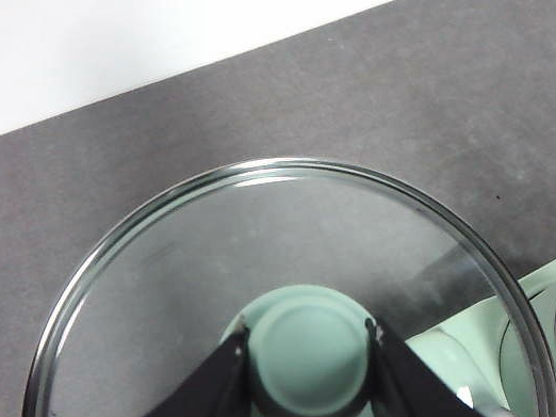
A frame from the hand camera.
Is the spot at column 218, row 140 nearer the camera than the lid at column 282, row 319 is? No
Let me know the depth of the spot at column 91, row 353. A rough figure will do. Approx. 0.42 metres
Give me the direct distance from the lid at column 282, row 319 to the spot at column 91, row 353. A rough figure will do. Approx. 0.36 metres
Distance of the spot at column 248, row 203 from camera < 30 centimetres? No
